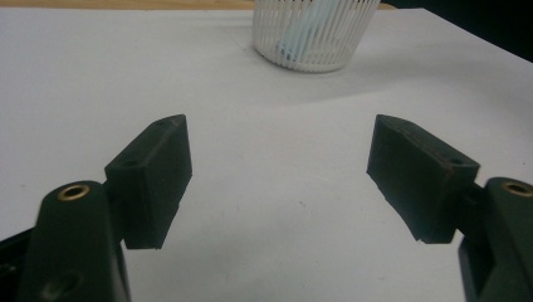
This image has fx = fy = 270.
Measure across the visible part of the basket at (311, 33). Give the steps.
Actual size: about 12.4 cm
Edge pixels: (252, 36), (362, 36)
Size in the image = 362 - 252 = 110 px
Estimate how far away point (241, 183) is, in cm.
17.9
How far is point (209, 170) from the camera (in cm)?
18.1
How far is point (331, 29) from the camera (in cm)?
26.7
